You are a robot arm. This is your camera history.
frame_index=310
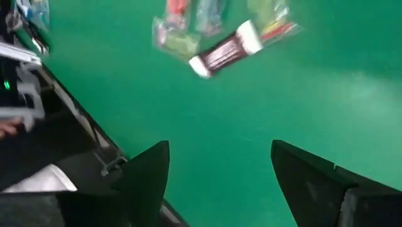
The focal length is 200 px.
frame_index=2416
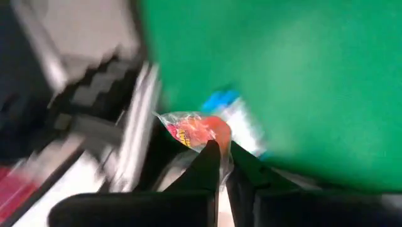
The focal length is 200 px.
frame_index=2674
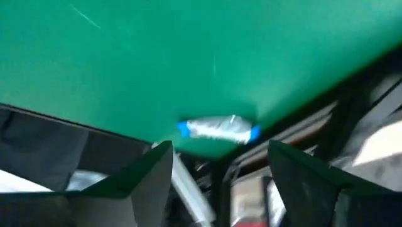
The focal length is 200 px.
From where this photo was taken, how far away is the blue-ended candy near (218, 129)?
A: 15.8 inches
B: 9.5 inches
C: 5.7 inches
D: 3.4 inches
B

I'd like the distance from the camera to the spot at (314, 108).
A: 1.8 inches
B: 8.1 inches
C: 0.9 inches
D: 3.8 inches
B

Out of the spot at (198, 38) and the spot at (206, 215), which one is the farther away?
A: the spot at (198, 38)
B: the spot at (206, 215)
B

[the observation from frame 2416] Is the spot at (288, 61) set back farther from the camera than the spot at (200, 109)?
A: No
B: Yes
A

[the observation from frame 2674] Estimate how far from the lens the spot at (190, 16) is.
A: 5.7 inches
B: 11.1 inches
A

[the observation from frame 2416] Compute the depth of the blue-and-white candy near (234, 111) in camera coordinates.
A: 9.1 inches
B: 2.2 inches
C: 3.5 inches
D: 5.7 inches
A

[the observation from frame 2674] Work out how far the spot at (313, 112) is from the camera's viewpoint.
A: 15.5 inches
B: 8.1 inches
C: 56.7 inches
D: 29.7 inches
B

